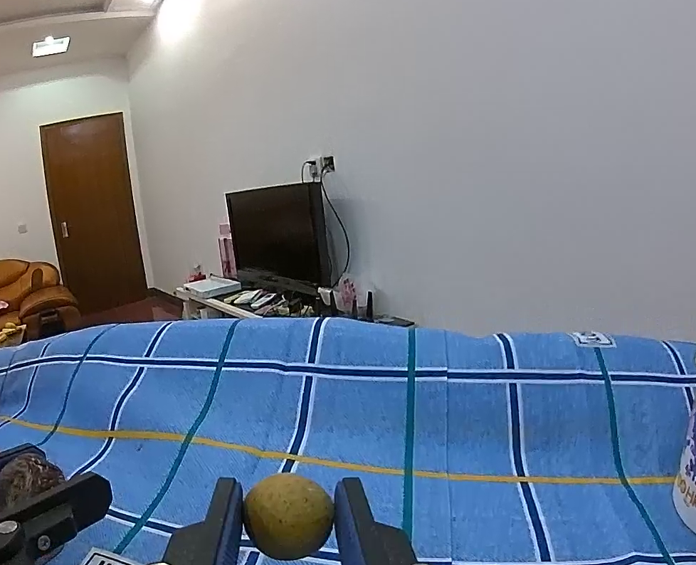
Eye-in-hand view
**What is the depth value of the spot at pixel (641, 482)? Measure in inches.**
8.8 inches

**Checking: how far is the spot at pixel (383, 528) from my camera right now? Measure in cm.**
8.9 centimetres

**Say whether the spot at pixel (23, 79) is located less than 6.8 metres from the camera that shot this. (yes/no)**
yes

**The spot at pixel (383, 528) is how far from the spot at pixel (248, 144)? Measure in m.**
2.425 metres

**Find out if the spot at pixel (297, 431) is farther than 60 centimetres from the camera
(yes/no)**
no

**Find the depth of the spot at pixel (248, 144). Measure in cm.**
230.1 centimetres

